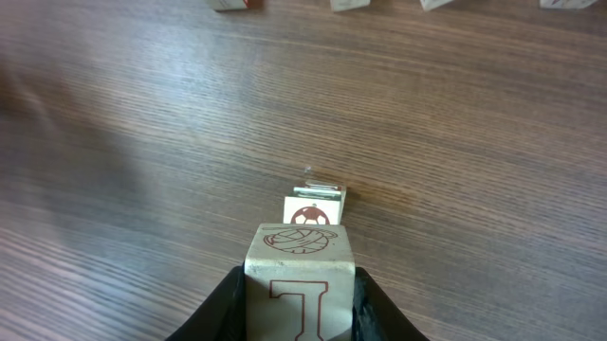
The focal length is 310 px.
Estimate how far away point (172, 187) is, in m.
0.270
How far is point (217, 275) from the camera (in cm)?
26.8
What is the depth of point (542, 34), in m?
0.223
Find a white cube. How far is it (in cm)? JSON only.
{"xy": [300, 260], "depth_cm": 8.4}
